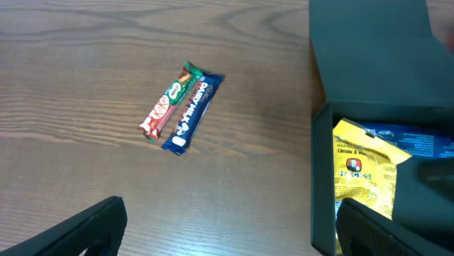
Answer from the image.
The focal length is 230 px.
> For a vector drawn from the blue chocolate bar at (179, 141) to the blue packet at (424, 142) in image coordinates, does its horizontal component point left or right?
right
> If a scanner read the photo column by column starting from the left, which would it reach first: the blue chocolate bar at (179, 141) or the yellow packet at (367, 157)?
the blue chocolate bar
